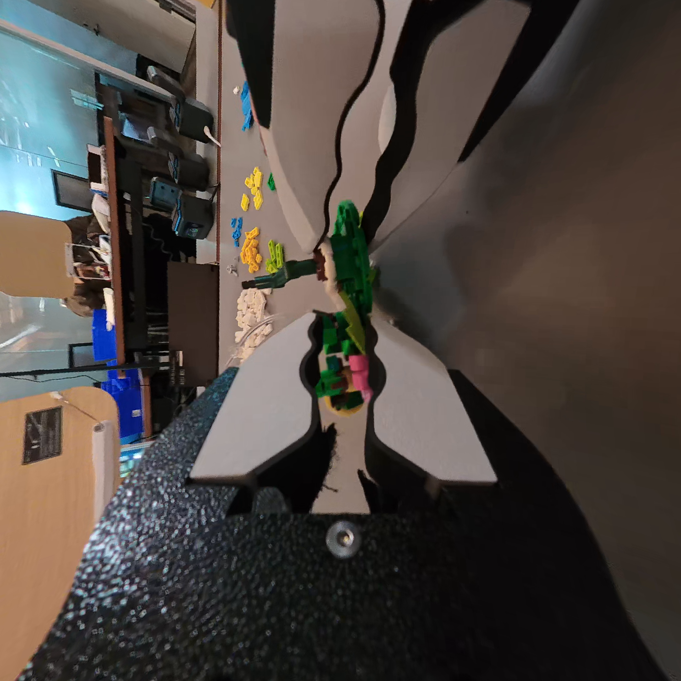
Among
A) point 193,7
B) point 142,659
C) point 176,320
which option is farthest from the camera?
point 193,7

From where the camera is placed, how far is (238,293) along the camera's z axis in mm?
416

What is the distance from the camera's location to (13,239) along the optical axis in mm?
1161

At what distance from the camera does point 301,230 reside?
121 mm

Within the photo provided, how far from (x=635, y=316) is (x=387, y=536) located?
4.52 inches

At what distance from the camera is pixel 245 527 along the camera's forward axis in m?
0.050

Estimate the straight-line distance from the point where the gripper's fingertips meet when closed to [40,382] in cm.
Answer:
387.7

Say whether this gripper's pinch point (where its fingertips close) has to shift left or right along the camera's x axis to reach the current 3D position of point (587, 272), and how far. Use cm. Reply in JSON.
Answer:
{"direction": "right", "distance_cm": 9.4}

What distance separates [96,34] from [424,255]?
552.5 centimetres

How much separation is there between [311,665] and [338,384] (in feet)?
0.360

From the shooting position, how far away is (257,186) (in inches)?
13.50

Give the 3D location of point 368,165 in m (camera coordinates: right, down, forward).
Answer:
(0.020, -0.123, 0.200)

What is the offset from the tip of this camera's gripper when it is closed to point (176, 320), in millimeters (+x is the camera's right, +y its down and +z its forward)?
(-331, -31, 431)

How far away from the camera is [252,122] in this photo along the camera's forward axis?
0.356 metres

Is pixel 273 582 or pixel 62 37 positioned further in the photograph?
pixel 62 37

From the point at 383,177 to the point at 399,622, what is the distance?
0.126 m

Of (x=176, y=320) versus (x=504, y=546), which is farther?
(x=176, y=320)

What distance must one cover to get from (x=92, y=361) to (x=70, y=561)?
2.341 meters

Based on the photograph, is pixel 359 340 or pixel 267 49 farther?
pixel 359 340

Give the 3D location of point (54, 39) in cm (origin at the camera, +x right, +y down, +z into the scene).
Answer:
(-310.3, -326.0, 309.9)

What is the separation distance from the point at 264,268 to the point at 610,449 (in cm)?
33.0

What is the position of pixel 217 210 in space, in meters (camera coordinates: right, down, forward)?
(-0.210, -0.223, 0.488)

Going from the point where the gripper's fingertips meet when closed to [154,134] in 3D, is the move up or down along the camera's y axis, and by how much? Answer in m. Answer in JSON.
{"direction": "up", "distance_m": 0.325}

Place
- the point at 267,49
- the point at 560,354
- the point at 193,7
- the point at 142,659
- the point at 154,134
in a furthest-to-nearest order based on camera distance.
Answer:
the point at 193,7 → the point at 154,134 → the point at 560,354 → the point at 267,49 → the point at 142,659

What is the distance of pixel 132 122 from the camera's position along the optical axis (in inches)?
143.40

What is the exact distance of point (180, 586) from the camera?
0.044 m

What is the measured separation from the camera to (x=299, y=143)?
3.57 inches
